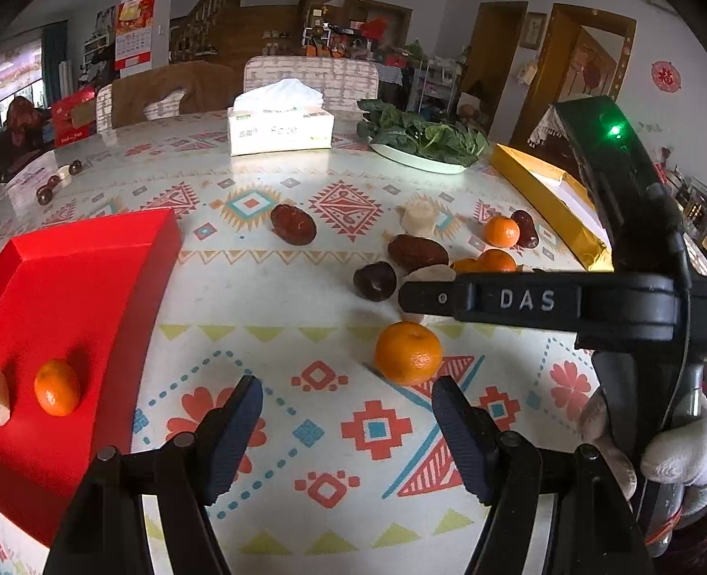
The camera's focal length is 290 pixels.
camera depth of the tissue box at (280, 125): 0.327 m
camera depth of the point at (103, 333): 0.141 m
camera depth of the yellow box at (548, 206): 0.357 m
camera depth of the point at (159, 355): 0.145 m
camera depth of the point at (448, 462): 0.131 m
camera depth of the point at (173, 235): 0.191 m
